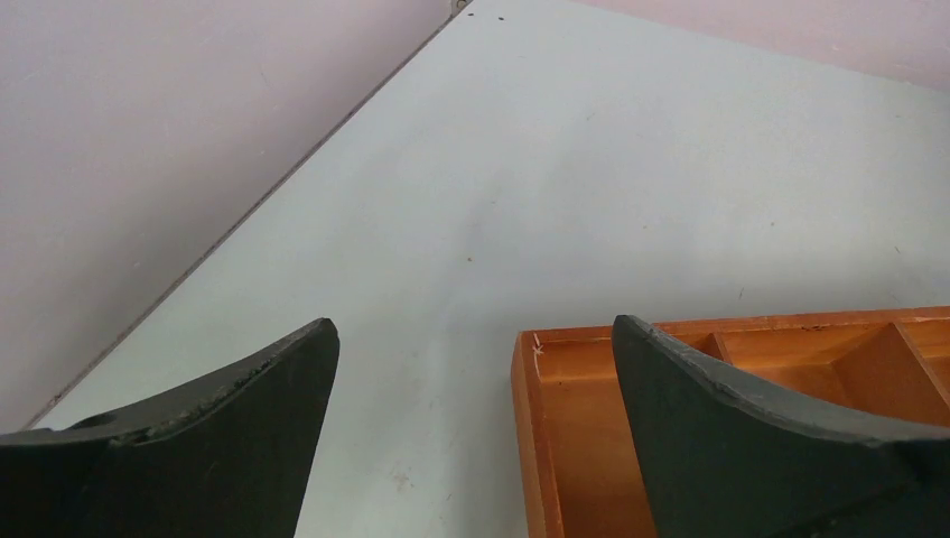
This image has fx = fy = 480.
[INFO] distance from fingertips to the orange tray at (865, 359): 0.210 m.
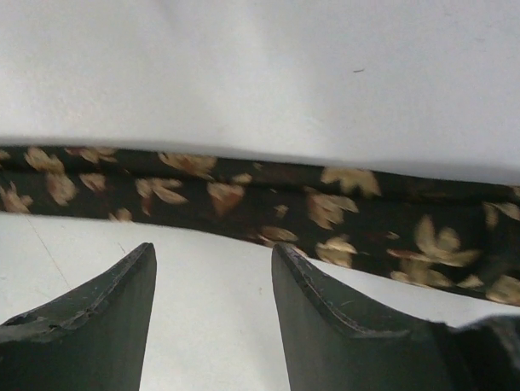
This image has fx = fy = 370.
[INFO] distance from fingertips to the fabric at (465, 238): 0.136 m.
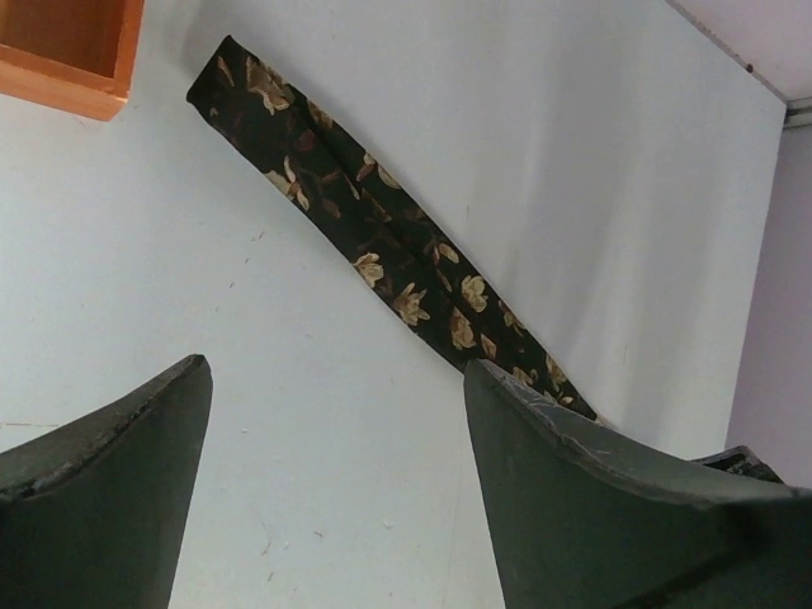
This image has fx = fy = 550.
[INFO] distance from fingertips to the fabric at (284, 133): 0.149 m.
